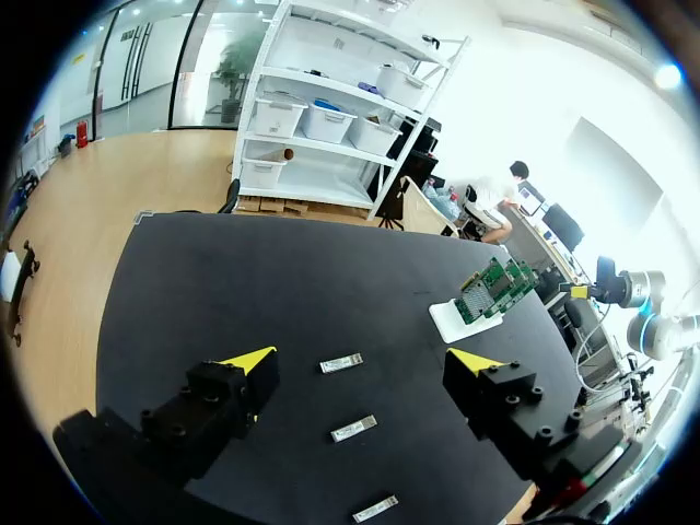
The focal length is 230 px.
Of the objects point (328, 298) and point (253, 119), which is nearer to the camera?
point (328, 298)

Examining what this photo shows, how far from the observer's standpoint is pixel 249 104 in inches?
36.65

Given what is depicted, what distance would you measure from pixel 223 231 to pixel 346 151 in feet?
4.110

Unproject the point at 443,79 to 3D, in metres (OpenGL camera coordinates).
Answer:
(0.568, 1.292, -1.107)

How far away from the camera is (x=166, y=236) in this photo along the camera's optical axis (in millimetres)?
272

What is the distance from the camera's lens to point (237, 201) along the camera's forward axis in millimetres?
1395

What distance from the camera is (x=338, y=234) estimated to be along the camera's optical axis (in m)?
0.453

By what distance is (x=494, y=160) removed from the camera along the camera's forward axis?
2.481 m

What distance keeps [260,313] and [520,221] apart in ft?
11.049

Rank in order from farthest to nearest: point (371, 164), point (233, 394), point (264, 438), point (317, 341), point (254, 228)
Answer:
point (371, 164)
point (254, 228)
point (317, 341)
point (264, 438)
point (233, 394)

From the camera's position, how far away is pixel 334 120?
1185 mm

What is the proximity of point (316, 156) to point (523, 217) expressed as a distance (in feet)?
7.672

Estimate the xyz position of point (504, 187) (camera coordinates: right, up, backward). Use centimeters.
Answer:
(157.7, 87.6, -205.5)

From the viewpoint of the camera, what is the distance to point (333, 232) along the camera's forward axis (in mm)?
452

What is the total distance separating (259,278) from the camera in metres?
0.312

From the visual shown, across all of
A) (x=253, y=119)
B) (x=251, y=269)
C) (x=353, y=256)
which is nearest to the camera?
(x=251, y=269)

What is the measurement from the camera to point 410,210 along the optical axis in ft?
4.211

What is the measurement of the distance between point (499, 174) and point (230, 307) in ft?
8.967

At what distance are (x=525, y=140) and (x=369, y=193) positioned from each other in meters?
2.514

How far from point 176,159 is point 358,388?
2424mm

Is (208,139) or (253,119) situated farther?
(208,139)

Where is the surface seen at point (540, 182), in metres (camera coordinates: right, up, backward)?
(2.579, 1.224, -2.376)

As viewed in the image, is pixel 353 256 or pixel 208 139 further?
pixel 208 139
